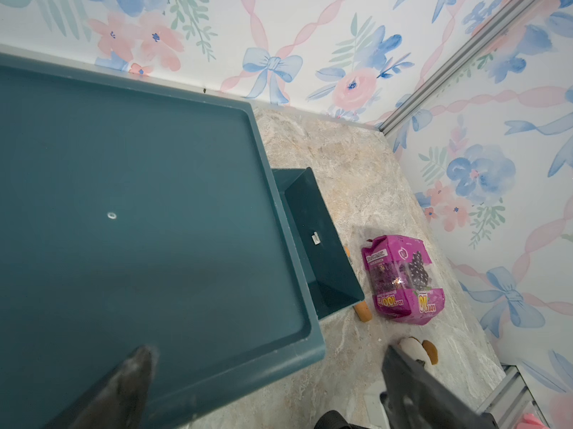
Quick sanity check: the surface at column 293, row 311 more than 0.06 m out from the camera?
Yes.
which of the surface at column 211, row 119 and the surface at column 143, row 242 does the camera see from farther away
Between the surface at column 211, row 119 and the surface at column 143, row 242, the more distant from the lens is the surface at column 211, row 119.
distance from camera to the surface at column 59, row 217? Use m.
From the look of it, the surface at column 59, row 217 is 0.104 m from the camera.
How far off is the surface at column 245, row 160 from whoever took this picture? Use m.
The image puts the surface at column 245, row 160 at a depth of 0.179 m.
